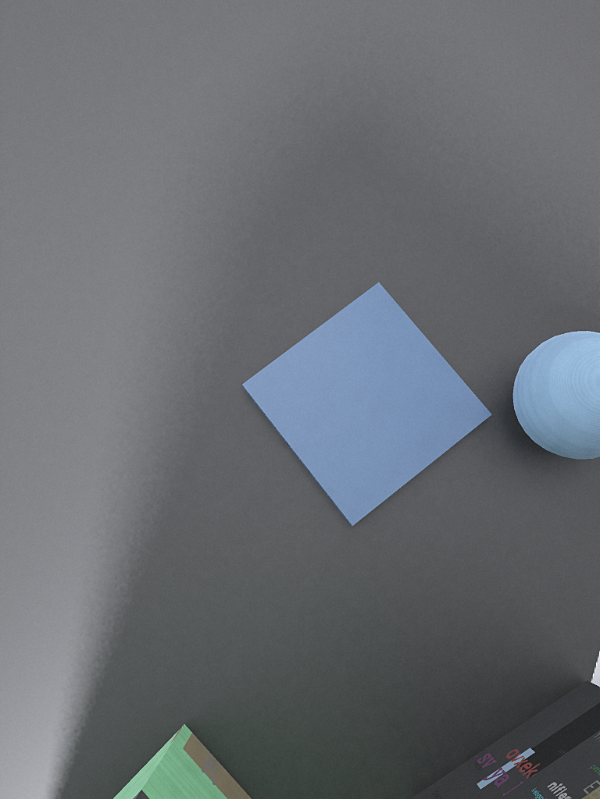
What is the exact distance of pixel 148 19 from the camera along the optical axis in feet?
0.773

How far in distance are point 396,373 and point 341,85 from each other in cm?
10.5

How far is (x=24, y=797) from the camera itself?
0.184 meters

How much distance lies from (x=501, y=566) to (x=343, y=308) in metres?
0.092

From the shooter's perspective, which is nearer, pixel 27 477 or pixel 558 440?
pixel 558 440

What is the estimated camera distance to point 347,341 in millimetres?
206

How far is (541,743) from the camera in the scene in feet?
0.556

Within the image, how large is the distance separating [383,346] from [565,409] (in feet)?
0.187

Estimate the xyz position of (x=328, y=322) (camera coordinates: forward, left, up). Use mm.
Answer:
(207, -9, 24)

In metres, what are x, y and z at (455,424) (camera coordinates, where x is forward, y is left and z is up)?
(0.200, -0.047, -0.007)

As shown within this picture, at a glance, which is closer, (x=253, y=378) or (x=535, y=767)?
(x=535, y=767)

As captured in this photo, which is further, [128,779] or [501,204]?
[501,204]

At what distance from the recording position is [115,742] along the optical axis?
18.7 centimetres

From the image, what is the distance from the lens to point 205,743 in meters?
0.187

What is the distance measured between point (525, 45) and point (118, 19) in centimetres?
14.3

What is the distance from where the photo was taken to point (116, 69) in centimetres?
23.2

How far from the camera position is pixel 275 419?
0.660 ft
